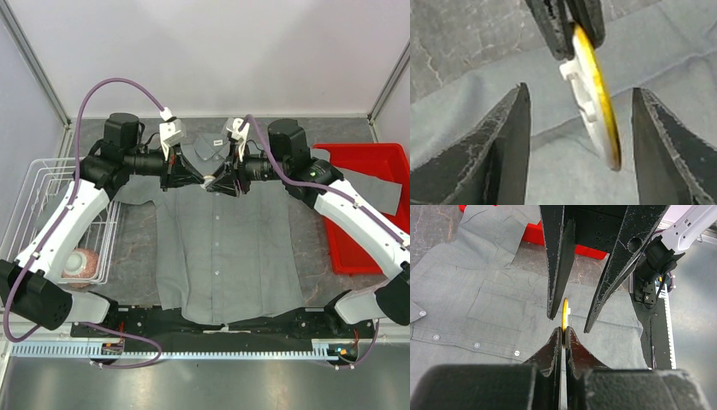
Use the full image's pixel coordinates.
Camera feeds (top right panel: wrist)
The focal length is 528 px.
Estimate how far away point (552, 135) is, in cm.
44.8
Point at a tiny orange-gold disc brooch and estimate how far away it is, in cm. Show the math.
Position in the image: (593, 96)
Edge pixels: (572, 47), (614, 170)
Size in pixels = √((614 - 572)² + (170 - 47)²) = 130 px
Physical size ≈ 3.4 cm
Distance from the camera = focal length × physical size / size in pixels = 528 × 3.4 / 130 = 13.8 cm
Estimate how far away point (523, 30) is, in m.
0.50
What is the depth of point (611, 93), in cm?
45.3
